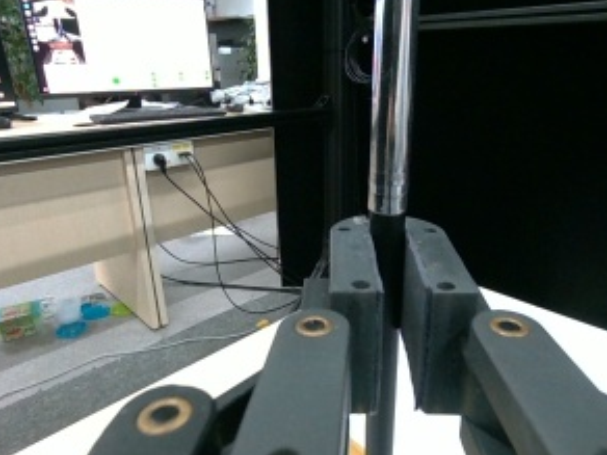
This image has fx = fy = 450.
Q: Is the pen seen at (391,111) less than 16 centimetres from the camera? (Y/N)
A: Y
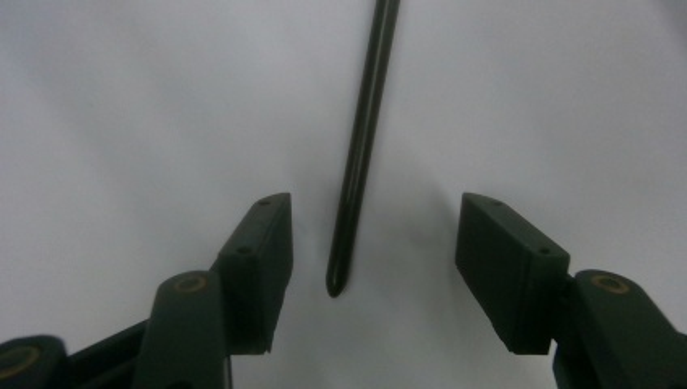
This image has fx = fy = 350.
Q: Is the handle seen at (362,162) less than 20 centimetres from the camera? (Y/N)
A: Y
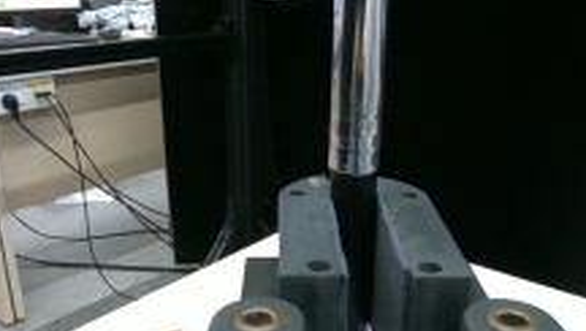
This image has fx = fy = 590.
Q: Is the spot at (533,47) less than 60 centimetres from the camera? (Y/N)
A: N
